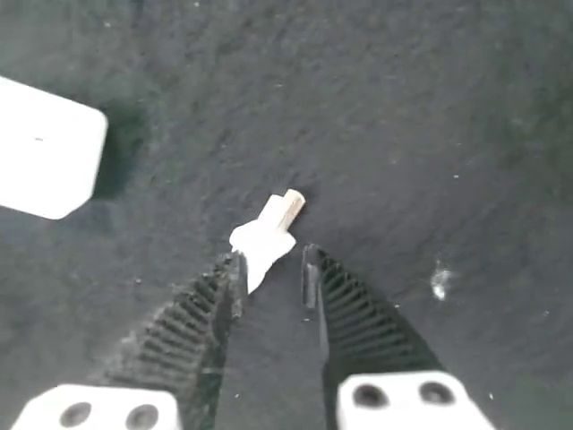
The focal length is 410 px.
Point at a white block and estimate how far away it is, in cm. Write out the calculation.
Position in the image: (45, 161)
Endpoints: (27, 212), (56, 95)
Span in pixels = sqrt((56 - 27)^2 + (212 - 95)^2) = 121 px
True span: about 3.3 cm
Distance from the camera = focal length * true span / span in pixels = 410 * 3.3 / 121 = 11.2 cm
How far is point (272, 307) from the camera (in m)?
0.144
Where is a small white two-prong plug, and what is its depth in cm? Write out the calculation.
Position in the image: (261, 240)
Endpoints: (250, 221), (286, 253)
Span in pixels = sqrt((286 - 250)^2 + (253 - 221)^2) = 48 px
True span: about 1.6 cm
Distance from the camera = focal length * true span / span in pixels = 410 * 1.6 / 48 = 13.7 cm
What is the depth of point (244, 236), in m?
0.131
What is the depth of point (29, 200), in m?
0.109
